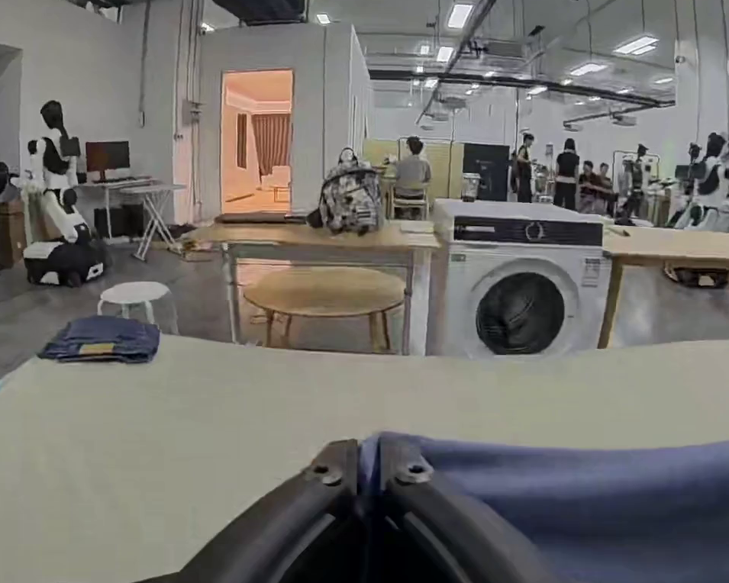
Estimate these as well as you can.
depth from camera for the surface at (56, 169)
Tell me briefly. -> Approximately 115.2 inches.
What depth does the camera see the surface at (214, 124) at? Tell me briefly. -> Roughly 239.6 inches.
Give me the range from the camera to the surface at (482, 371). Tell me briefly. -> The depth is 38.3 inches.
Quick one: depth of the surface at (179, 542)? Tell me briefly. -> Its depth is about 18.0 inches.
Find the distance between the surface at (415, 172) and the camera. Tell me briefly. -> Depth: 241.4 inches.
